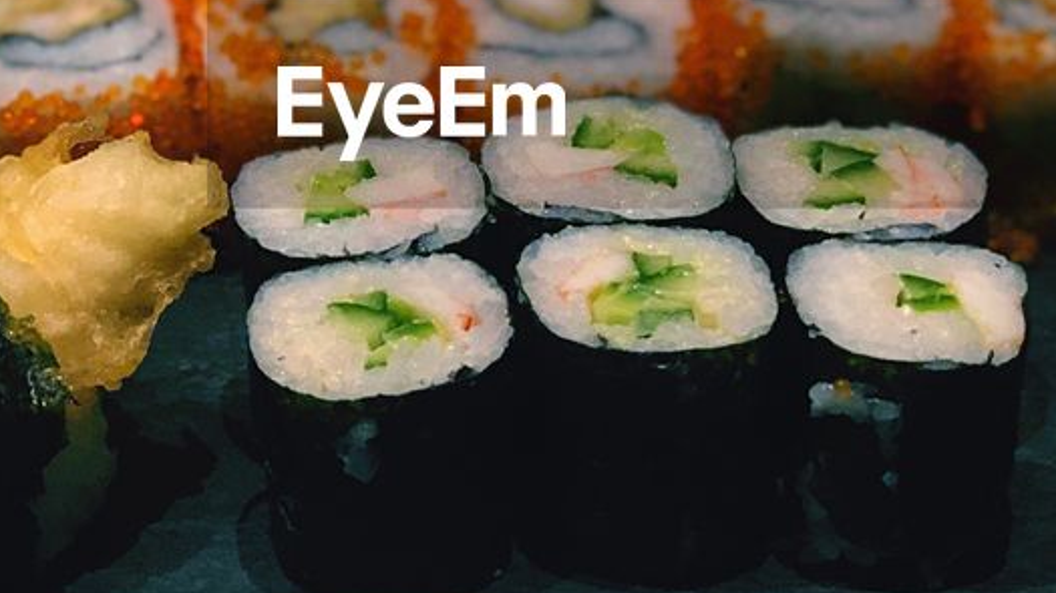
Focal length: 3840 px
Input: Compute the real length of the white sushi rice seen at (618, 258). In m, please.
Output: Around 0.028 metres long.
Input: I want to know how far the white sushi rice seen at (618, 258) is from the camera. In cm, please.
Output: I'd estimate 42.5 centimetres.
